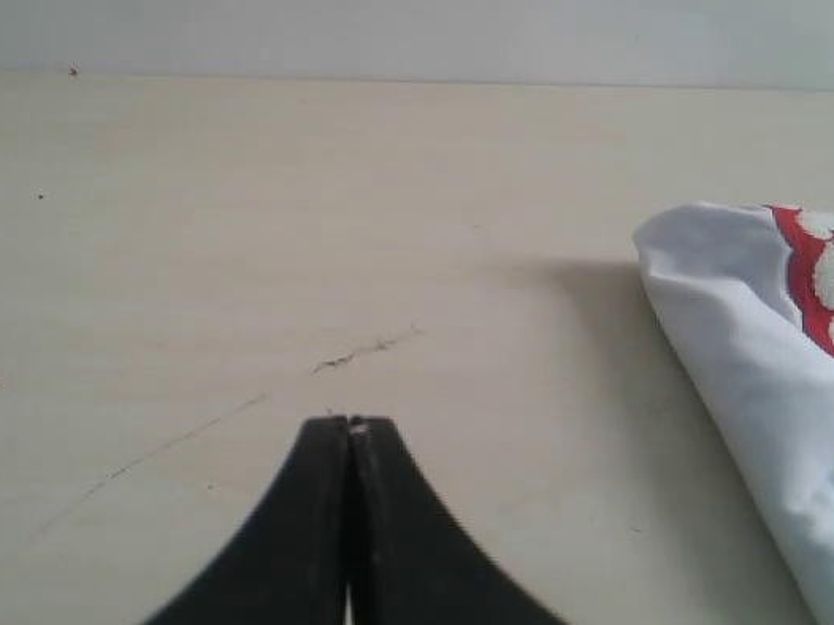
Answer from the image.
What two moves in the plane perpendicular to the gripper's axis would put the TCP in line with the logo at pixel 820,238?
right: 23.6 cm, down: 5.3 cm

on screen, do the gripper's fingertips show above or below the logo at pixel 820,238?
below

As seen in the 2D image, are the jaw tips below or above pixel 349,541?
above

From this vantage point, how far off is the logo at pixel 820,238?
39.3 cm

